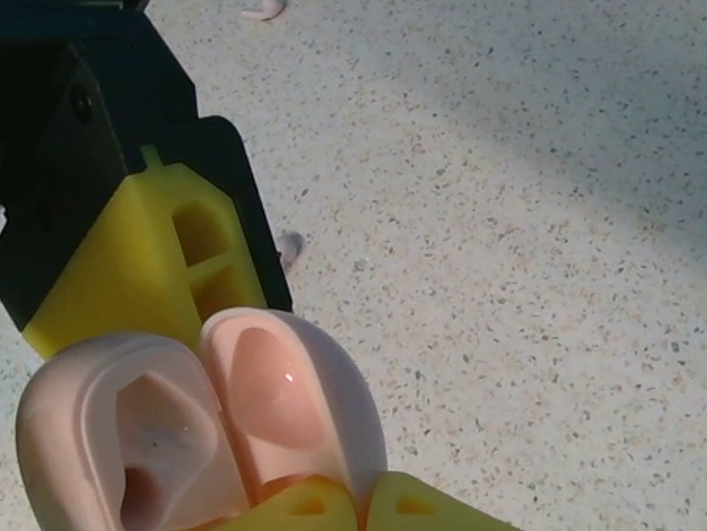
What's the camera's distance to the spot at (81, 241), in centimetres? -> About 10.6 cm.
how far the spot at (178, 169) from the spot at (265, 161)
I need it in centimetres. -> About 31.0 cm.
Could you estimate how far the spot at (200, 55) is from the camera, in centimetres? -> About 45.8 cm.
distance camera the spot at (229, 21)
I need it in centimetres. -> About 46.1 cm.
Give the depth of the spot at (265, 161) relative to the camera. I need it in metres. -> About 0.404 m.
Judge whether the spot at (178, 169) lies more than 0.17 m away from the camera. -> No.
